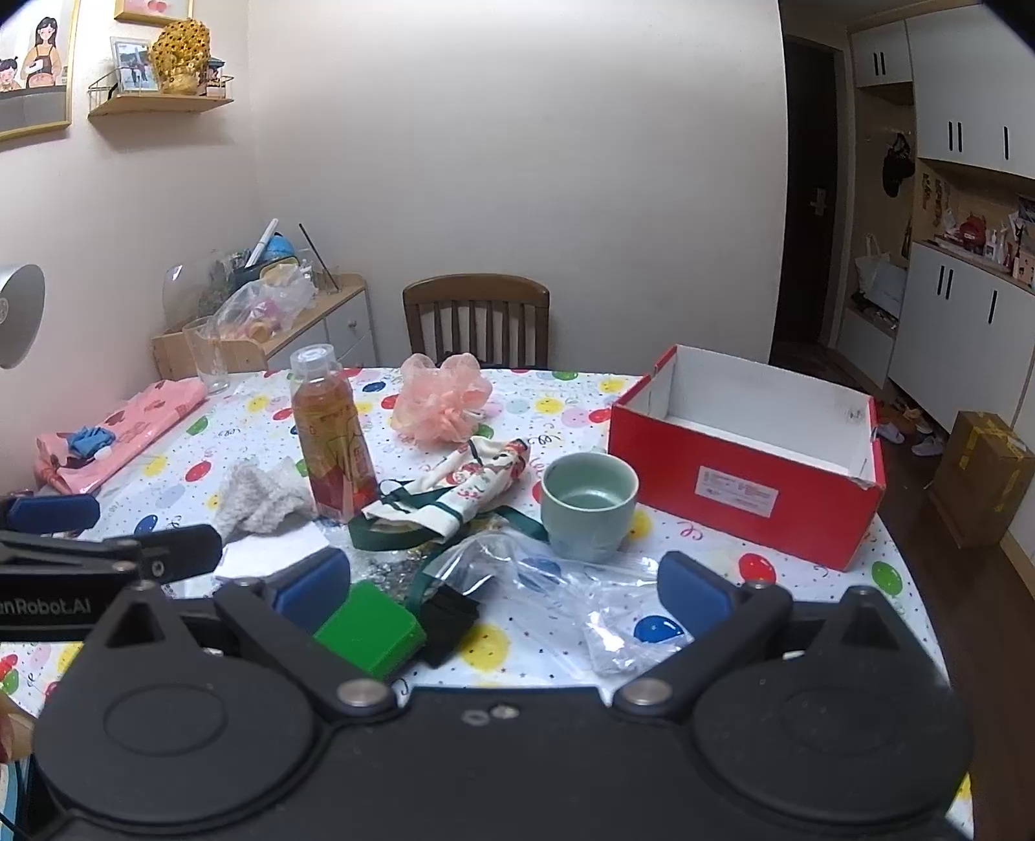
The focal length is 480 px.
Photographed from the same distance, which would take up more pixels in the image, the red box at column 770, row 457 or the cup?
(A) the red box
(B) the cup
(A) the red box

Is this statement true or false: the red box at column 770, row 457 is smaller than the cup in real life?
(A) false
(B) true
(A) false

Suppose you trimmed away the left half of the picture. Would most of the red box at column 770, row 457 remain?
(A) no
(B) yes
(B) yes

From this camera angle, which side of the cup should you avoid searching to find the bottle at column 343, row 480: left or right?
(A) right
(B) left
(A) right

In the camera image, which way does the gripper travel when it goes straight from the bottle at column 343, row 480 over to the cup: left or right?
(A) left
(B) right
(B) right

